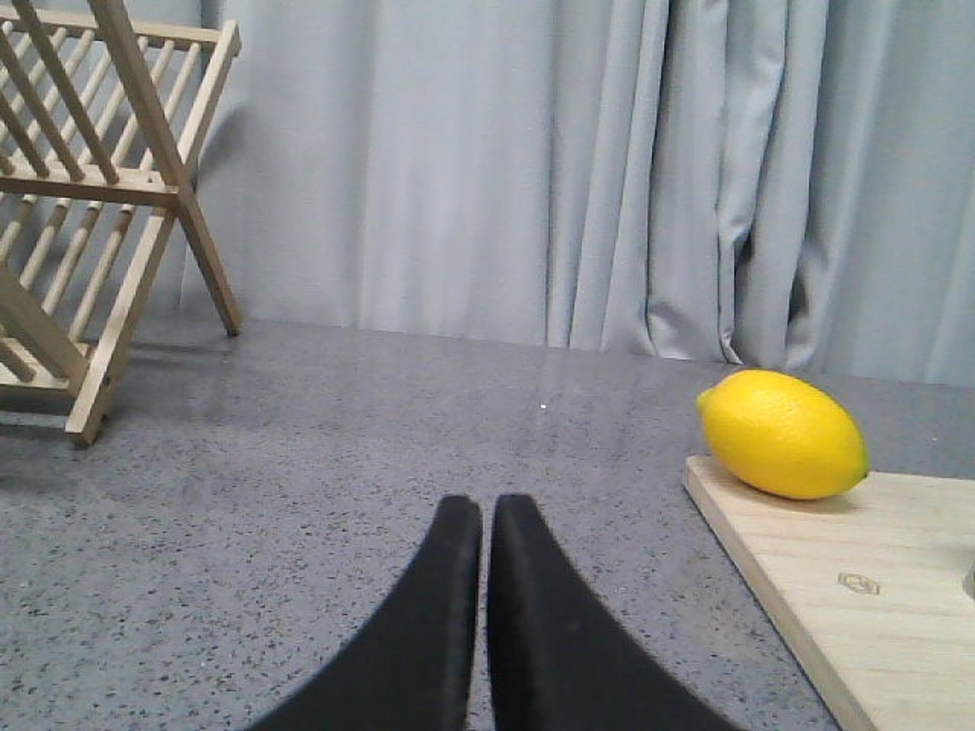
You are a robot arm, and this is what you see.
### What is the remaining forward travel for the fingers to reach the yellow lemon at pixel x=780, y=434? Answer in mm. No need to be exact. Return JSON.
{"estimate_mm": 246}

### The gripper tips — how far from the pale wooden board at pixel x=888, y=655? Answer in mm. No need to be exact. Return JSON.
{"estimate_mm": 240}

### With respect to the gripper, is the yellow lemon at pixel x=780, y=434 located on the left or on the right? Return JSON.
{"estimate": "right"}

